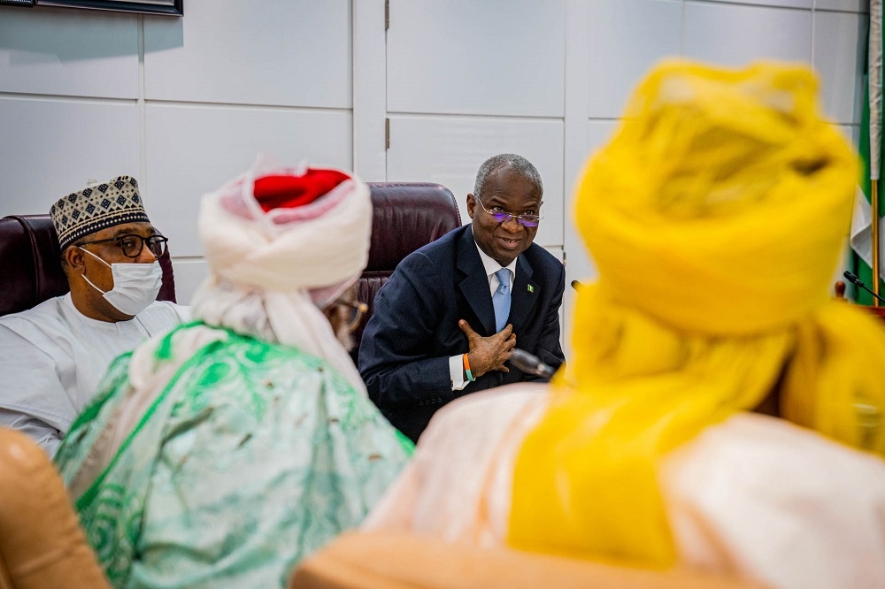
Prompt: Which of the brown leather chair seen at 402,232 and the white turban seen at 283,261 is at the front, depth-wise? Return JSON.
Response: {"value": "white turban"}

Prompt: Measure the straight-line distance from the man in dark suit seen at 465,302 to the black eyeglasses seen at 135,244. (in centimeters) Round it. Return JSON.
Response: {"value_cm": 67}

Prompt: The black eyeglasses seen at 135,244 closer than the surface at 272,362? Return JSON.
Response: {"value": false}

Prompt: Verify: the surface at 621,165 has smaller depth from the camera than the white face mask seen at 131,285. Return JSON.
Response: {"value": true}

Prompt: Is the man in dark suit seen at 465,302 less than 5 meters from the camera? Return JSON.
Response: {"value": true}

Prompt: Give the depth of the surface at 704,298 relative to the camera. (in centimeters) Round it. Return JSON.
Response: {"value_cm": 148}

